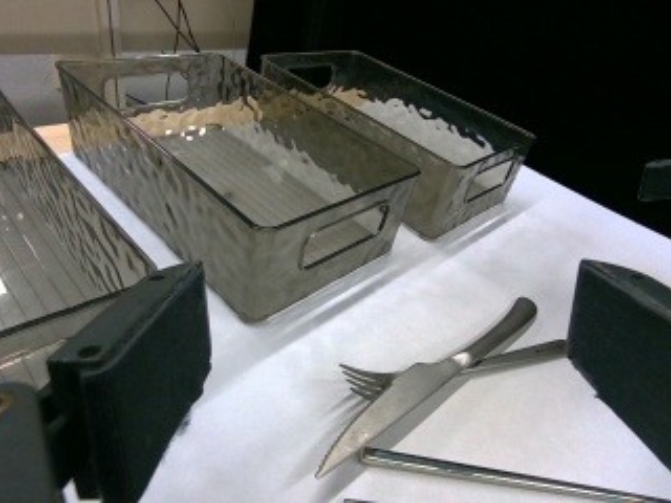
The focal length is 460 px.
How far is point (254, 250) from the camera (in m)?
0.248
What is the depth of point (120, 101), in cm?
40.4
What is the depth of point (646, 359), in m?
0.074
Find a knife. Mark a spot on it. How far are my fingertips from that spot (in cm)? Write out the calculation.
Where the fingertips would meet: at (395, 277), depth ≈ 11.2 cm
Knife: at (424, 378), depth ≈ 26.4 cm
Ahead = object depth - fingertip depth = 26.4 - 11.2 = 15.2 cm
Right of the fingertips ≈ 3.1 cm
Down from the fingertips ≈ 6.7 cm
Straight-line distance = √(ahead² + right² + down²) = √(15.2² + 3.1² + 6.7²) = 16.9 cm
